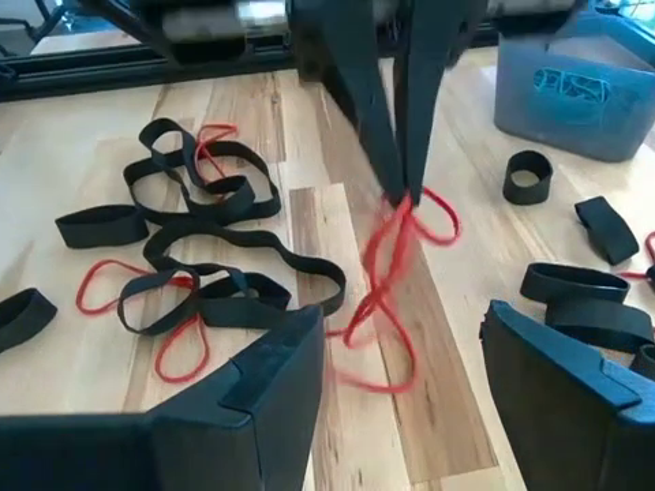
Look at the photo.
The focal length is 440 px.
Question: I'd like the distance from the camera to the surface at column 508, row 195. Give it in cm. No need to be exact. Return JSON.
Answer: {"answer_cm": 33}

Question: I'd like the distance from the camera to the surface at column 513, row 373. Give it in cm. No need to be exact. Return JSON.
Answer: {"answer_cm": 8}

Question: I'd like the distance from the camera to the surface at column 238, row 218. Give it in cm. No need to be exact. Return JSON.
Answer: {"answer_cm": 33}

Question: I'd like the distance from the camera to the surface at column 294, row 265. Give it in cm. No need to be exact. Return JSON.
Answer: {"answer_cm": 30}

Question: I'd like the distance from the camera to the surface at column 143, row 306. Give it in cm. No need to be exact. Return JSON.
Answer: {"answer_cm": 29}

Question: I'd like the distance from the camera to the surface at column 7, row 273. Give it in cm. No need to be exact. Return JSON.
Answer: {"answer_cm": 33}

